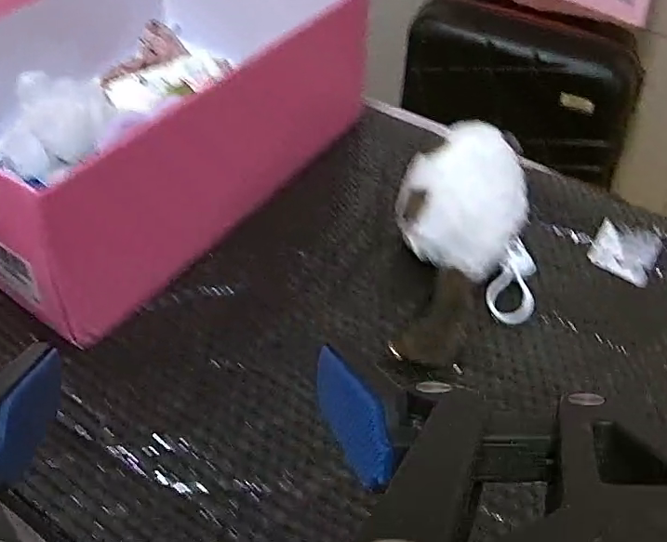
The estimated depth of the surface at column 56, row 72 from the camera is 486 millimetres.
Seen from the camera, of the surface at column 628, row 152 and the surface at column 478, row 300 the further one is the surface at column 628, row 152.
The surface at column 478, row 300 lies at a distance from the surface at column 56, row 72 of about 352 millimetres.
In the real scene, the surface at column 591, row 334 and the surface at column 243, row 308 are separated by 198 millimetres, point to point.
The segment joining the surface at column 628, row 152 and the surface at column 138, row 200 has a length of 1096 millimetres.
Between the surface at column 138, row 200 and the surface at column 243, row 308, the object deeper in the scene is the surface at column 243, row 308.
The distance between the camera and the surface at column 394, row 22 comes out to 1217 millimetres.
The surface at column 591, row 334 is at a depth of 377 millimetres.
